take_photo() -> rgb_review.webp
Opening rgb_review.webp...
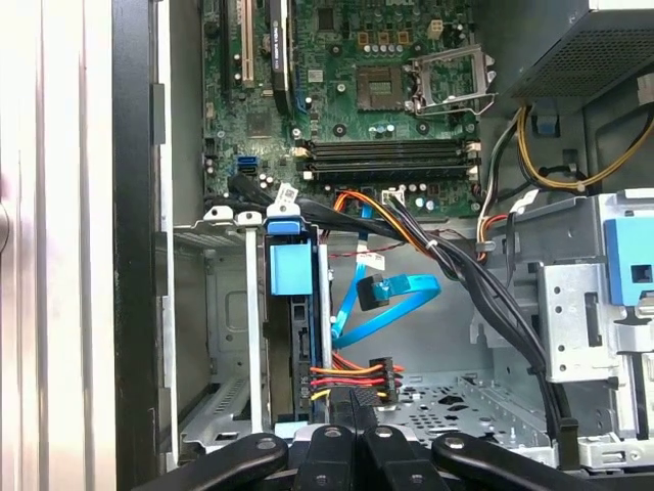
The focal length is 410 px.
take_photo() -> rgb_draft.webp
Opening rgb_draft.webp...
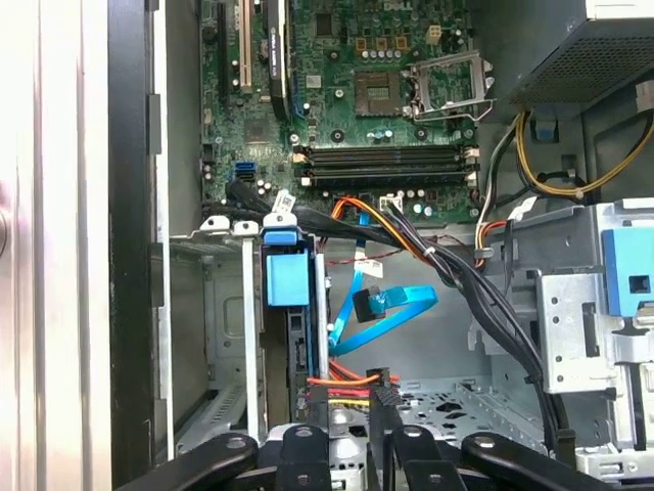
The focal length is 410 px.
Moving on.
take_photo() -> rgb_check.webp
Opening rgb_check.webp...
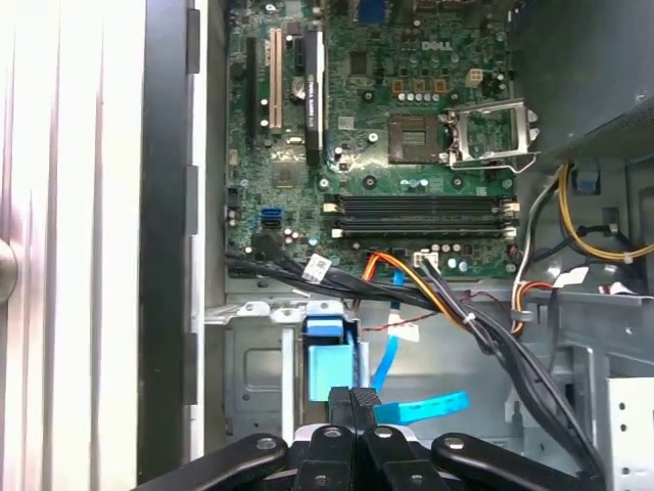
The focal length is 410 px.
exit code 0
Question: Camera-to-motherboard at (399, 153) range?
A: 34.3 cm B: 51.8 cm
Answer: A: 34.3 cm

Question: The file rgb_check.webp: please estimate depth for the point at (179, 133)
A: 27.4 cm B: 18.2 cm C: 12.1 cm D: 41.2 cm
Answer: B: 18.2 cm

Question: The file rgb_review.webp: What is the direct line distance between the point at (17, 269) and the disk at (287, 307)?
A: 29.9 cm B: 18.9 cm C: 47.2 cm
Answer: A: 29.9 cm

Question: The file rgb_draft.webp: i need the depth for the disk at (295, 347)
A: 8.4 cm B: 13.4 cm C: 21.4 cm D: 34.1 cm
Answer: C: 21.4 cm

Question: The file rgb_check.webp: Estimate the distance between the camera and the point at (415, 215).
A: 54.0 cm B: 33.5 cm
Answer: B: 33.5 cm

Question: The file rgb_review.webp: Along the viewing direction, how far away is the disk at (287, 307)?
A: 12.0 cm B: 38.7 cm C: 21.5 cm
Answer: C: 21.5 cm

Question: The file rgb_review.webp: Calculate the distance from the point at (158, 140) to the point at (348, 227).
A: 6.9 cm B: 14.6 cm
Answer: B: 14.6 cm

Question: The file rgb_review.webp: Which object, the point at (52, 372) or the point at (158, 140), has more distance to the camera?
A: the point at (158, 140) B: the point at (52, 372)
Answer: B: the point at (52, 372)

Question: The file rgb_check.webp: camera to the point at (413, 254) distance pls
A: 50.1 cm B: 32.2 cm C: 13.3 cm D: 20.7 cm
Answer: B: 32.2 cm

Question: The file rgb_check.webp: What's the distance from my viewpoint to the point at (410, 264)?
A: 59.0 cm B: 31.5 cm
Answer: B: 31.5 cm

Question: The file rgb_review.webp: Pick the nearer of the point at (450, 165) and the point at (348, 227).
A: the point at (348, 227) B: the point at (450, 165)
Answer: A: the point at (348, 227)

